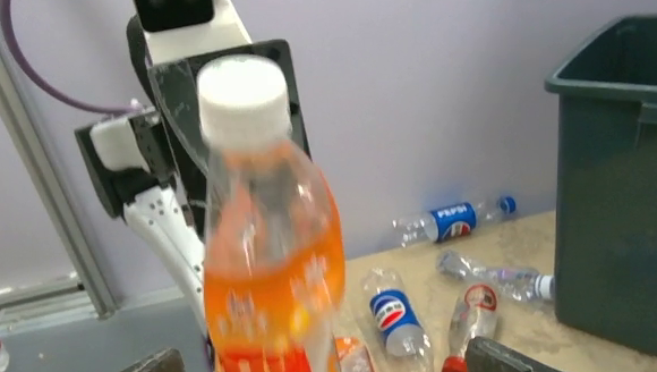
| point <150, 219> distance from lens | 579 millimeters |
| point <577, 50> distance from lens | 609 millimeters |
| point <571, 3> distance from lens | 774 millimeters |
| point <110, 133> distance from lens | 551 millimeters |
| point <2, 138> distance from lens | 731 millimeters |
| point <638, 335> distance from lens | 587 millimeters |
